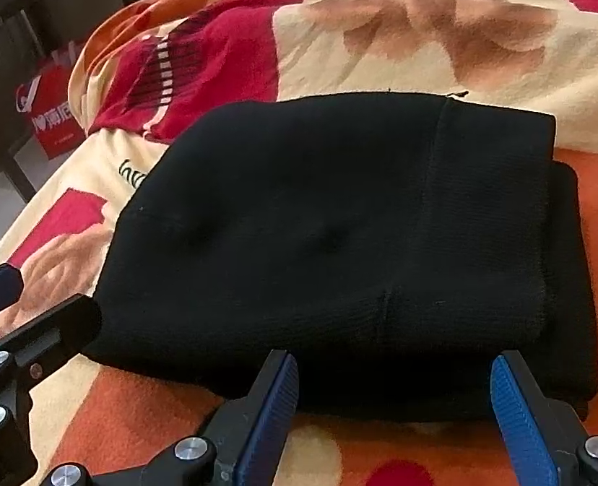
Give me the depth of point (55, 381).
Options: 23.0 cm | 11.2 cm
23.0 cm
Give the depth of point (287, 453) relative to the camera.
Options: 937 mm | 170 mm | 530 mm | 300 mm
170 mm
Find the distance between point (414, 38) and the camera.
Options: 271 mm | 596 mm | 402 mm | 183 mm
271 mm
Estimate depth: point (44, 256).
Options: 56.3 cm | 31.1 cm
31.1 cm
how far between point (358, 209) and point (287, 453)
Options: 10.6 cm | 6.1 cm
10.6 cm
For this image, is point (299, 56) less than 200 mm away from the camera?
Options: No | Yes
No
